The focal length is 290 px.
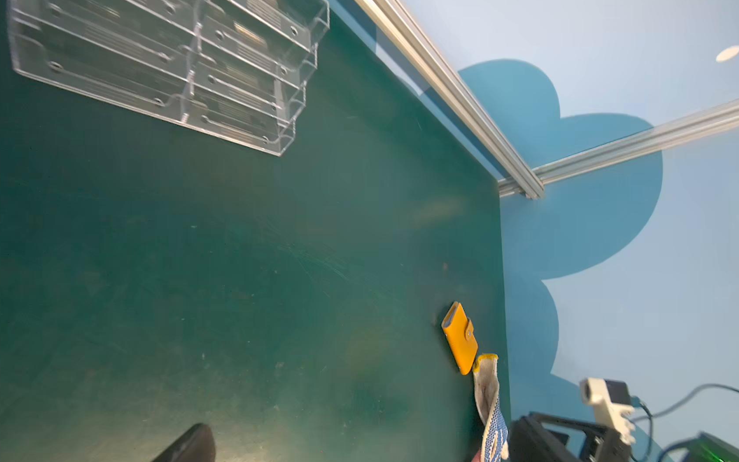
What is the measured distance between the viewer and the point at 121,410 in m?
0.192

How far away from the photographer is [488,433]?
1.680 feet

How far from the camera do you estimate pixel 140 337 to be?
0.690 ft

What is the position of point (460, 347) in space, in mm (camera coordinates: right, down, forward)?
(167, 203, 530)

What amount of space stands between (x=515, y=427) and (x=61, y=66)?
1.068 ft

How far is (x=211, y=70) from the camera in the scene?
0.855 ft

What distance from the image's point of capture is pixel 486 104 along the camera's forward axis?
626 millimetres

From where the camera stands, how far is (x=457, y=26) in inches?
19.11

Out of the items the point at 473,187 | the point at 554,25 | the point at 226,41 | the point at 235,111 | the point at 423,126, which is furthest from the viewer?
the point at 473,187

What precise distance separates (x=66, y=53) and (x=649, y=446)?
0.975m

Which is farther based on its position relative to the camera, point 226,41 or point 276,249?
point 276,249

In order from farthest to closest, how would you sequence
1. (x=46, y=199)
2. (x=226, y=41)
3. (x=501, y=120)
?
(x=501, y=120)
(x=226, y=41)
(x=46, y=199)

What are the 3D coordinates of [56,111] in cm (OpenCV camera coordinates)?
(-22.0, -7.8, 20.9)

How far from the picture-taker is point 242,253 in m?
0.283

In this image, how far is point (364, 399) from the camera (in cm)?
35.6

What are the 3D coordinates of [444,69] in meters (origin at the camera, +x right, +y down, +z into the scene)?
(0.116, -0.229, 0.491)

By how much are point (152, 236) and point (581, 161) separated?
0.885m

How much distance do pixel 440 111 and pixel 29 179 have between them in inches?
23.95

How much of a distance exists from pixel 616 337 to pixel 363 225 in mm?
627

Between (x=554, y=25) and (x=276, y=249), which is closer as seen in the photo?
(x=276, y=249)

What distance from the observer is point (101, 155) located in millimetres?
222

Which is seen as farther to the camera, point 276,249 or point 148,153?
point 276,249

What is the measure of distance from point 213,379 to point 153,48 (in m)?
0.248
